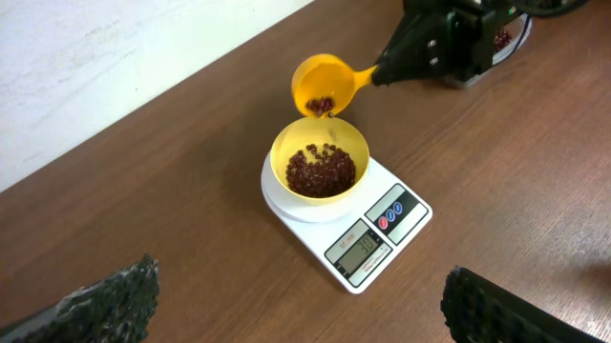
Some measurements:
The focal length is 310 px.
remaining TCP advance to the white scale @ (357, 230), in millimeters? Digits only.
249
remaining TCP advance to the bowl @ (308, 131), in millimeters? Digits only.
330
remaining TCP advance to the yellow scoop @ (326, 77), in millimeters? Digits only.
243
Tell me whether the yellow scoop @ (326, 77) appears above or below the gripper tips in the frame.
above
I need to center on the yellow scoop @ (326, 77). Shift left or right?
right
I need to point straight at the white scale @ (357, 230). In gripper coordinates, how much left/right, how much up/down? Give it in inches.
right by 2.5, then down by 6.5
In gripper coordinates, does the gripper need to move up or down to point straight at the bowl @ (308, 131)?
down
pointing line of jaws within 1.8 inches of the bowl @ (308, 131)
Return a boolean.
false
